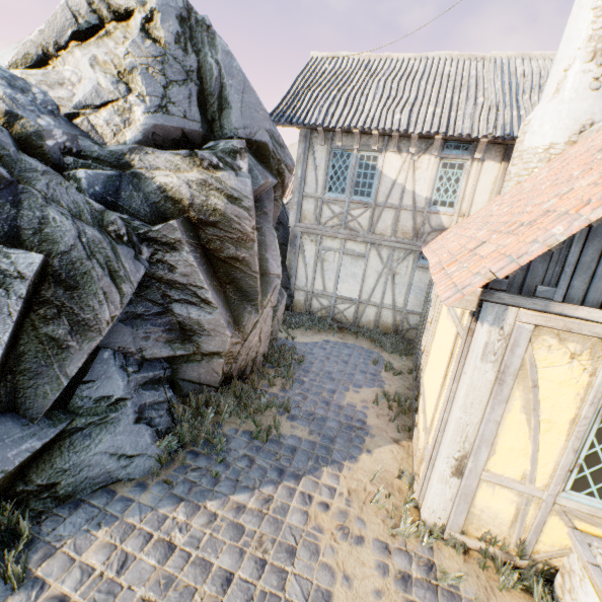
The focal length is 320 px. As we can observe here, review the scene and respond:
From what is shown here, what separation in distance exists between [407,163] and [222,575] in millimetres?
9380

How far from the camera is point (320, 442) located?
5.36 meters

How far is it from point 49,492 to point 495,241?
5.92 metres

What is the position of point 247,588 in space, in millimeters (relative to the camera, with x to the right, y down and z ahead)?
(-527, 2849, 3234)

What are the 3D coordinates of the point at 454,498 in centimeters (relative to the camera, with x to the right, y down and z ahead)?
(184, 236, 389)

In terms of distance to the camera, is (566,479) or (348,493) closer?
(566,479)

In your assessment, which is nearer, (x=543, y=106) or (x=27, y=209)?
(x=27, y=209)

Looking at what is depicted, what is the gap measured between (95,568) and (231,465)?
1787mm

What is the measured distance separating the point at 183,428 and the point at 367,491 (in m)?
2.83

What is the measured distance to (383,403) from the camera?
6.69 meters

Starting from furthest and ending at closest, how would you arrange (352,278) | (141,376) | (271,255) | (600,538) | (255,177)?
(352,278) → (271,255) → (255,177) → (141,376) → (600,538)

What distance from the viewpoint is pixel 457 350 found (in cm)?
406

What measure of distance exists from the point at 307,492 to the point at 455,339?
9.31 feet

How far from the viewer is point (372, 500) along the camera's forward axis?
4.35 m

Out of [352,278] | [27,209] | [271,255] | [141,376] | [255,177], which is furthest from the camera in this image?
[352,278]

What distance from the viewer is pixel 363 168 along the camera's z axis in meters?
9.31

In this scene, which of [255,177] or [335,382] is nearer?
[255,177]

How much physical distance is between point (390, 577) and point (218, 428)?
3102 millimetres

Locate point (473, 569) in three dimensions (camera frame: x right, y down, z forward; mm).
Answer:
(1968, 3053, 3706)

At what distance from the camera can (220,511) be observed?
397 centimetres

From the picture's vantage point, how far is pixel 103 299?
4184mm

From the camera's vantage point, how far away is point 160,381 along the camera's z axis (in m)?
5.37

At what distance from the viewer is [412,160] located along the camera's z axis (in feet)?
29.0
